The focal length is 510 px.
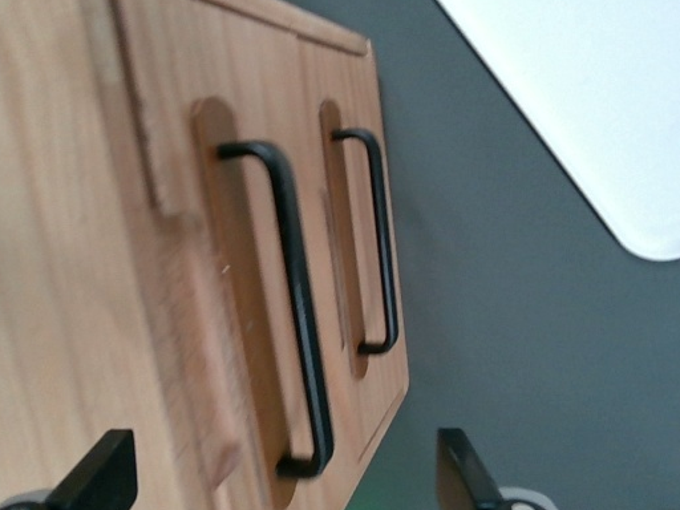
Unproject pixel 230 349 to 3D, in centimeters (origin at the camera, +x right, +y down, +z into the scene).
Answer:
(-5.0, 4.3, 23.1)

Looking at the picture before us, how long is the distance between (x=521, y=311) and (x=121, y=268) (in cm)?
37.0

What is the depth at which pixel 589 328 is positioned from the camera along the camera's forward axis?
44.5 cm

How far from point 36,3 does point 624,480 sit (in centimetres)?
54.5

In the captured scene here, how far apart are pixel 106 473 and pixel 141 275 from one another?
8.5cm

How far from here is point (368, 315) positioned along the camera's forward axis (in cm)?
40.5

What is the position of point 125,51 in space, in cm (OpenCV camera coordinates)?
(-7.9, -7.5, 18.5)

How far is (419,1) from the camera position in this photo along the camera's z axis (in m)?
0.44

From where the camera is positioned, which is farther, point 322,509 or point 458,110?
point 458,110

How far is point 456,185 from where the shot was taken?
18.10 inches

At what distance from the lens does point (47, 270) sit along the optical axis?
0.20 m

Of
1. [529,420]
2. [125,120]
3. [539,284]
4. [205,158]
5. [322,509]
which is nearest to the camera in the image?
[125,120]

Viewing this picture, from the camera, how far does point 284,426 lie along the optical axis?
27.1 centimetres

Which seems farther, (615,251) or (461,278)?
(461,278)

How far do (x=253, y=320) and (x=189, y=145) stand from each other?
88 mm

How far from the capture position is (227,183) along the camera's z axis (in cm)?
23.4

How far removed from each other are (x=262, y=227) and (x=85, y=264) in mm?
91

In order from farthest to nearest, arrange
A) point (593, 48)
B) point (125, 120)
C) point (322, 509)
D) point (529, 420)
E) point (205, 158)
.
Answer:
point (529, 420) → point (593, 48) → point (322, 509) → point (205, 158) → point (125, 120)

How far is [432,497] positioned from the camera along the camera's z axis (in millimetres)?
545

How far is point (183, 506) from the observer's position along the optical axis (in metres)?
0.20

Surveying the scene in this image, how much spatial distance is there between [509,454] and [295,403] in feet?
1.01

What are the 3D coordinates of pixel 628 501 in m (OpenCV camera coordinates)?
(0.259, 0.221, 0.466)
